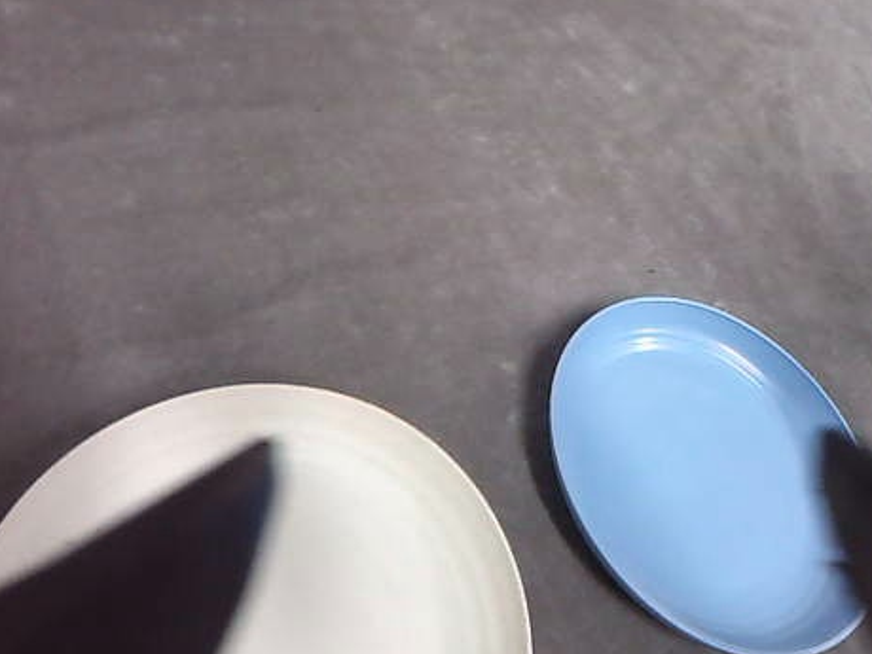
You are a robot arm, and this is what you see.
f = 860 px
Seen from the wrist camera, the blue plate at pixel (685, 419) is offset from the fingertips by 3 inches to the right.
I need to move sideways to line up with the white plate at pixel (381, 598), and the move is 3 inches to the left.
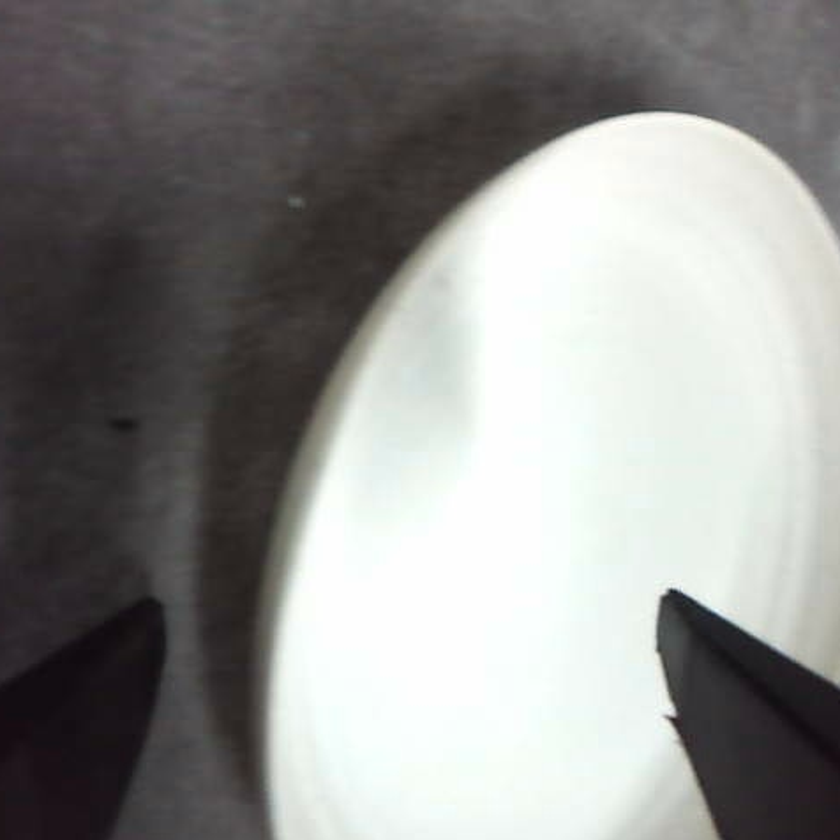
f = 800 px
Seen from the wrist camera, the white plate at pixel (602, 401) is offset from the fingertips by 2 inches to the right.
